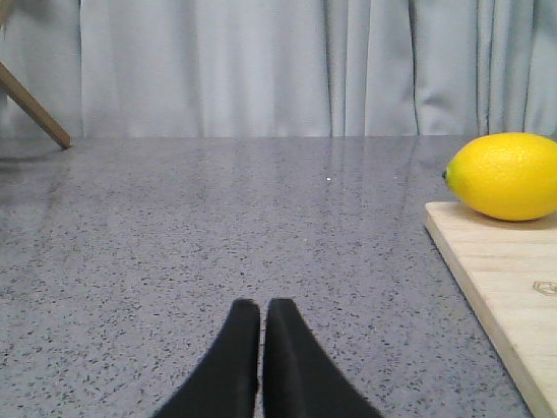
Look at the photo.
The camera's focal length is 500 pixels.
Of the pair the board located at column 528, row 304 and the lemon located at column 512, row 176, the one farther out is the lemon.
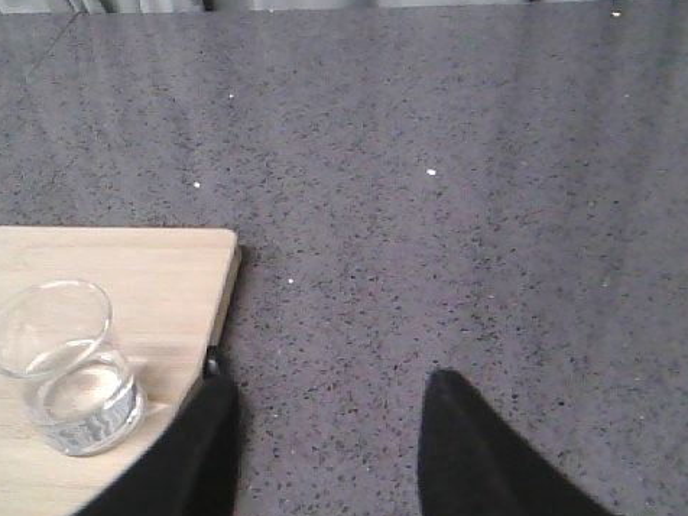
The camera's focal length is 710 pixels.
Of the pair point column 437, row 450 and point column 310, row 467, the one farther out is point column 310, row 467.
